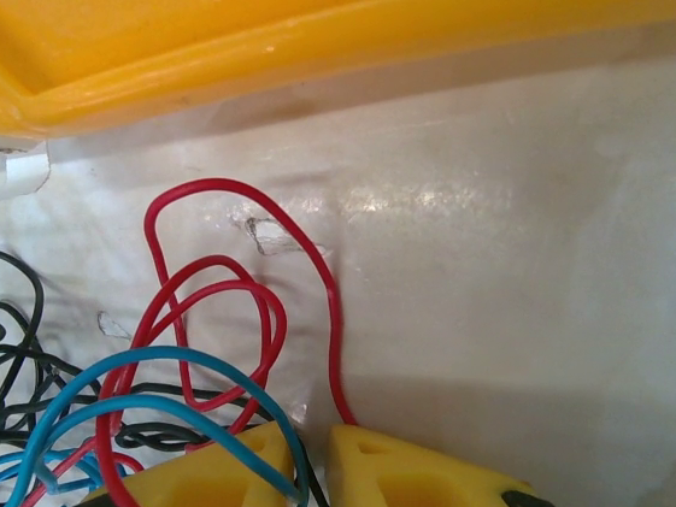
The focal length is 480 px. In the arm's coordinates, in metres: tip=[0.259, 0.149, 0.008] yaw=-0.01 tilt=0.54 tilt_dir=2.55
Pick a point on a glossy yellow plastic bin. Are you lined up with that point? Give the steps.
Glossy yellow plastic bin: pixel (42, 54)
Spot straight below the gripper: (320, 443)
Offset right in the picture ≈ -0.019 m
Offset up in the picture ≈ 0.066 m
Picture right, in the arm's axes = (cos(yaw), sin(yaw)) = (cos(-0.01), sin(-0.01)) = (1.000, -0.010)
Picture up, in the arm's axes = (-sin(yaw), cos(yaw)) = (0.010, 1.000)
Move = offset right × picture right + offset up × picture up = -0.019 × (1.000, -0.010) + 0.066 × (0.010, 1.000) = (-0.018, 0.066) m
New position = tip + move = (0.259, 0.149) + (-0.018, 0.066) = (0.241, 0.215) m
Length of the move = √((-0.018)² + 0.066²) = 0.068 m
Lined up (within 0.02 m)? 0.068 ≥ 0.02, so no
